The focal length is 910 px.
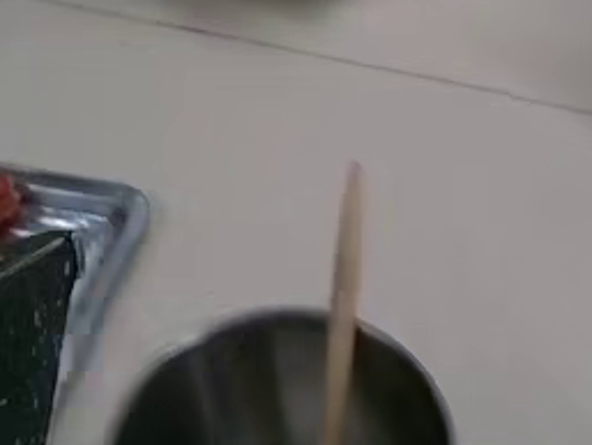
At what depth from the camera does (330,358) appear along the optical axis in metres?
0.185

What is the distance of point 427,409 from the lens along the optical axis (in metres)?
0.179

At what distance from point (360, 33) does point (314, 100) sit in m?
0.049

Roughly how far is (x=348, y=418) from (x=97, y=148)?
200 mm

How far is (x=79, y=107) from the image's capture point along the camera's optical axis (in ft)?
1.249

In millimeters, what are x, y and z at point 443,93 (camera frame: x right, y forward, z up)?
(62, 379, 54)

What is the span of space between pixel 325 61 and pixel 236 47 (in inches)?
1.62

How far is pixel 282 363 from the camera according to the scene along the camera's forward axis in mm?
195

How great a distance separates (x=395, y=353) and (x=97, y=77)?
0.252 meters

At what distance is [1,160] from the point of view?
35.9cm

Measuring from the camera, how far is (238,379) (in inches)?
7.70

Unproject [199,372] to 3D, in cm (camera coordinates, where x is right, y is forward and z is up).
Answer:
(-2.0, 18.9, -3.0)

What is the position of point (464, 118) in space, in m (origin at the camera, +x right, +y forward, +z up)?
(0.069, 0.369, 0.043)

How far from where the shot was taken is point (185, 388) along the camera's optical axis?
18.9 centimetres

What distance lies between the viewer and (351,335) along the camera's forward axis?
0.184 m

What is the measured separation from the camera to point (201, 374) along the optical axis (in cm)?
19.0
